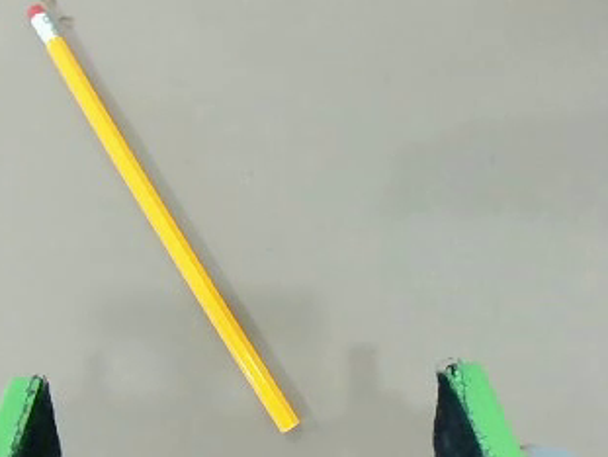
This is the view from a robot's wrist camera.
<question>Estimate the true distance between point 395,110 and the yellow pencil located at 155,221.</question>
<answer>~0.094 metres</answer>
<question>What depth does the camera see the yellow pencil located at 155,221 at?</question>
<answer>~0.245 metres</answer>
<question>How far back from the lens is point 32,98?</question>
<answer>~0.255 metres</answer>
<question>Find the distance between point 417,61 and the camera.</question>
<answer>~0.250 metres</answer>
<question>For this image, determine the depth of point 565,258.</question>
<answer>~0.244 metres</answer>
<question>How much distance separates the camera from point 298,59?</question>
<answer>~0.252 metres</answer>
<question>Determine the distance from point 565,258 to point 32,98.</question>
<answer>~0.208 metres</answer>
